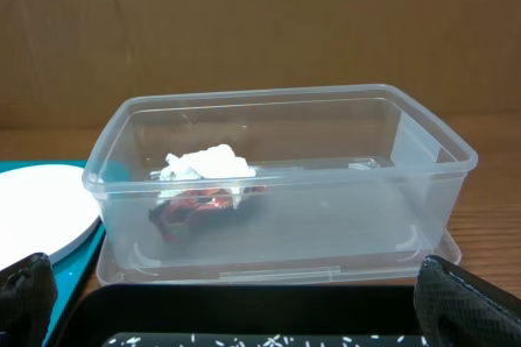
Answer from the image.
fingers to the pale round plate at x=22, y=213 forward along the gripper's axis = 0.265 metres
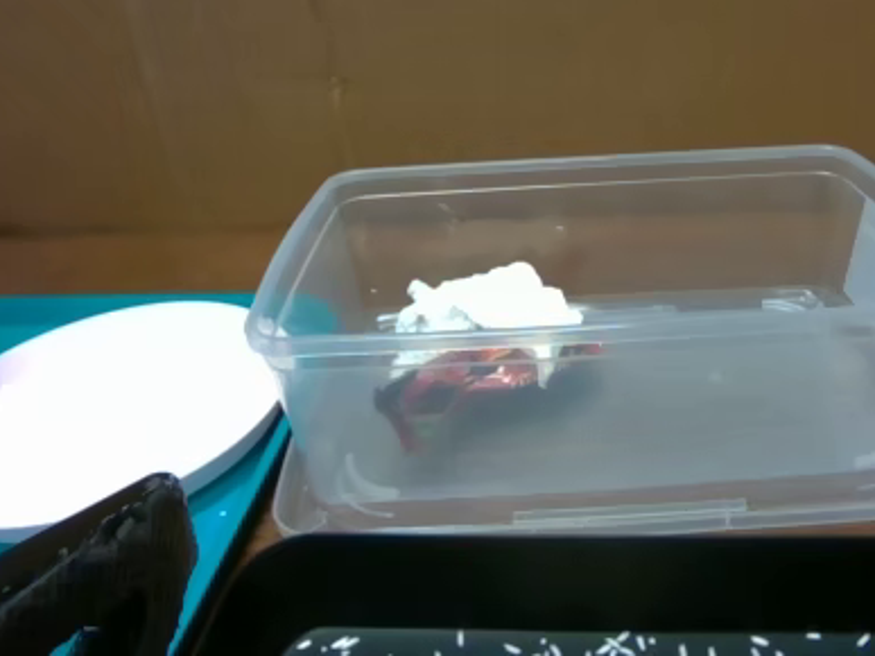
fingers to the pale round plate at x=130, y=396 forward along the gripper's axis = 0.264 metres
